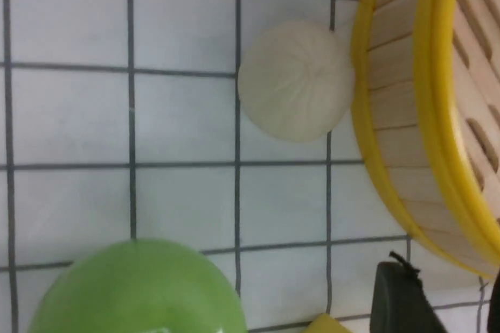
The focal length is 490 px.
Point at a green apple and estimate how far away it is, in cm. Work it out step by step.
Position in the image: (139, 307)
Edges: (41, 302), (239, 302)
Size in the image = 239 − 41 = 198 px
Physical size ≈ 6.7 cm
Depth = focal length × physical size ÷ size in the image = 490 × 6.7 ÷ 198 = 16.6 cm
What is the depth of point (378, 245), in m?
0.256
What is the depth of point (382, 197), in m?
0.252
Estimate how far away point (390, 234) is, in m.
0.258
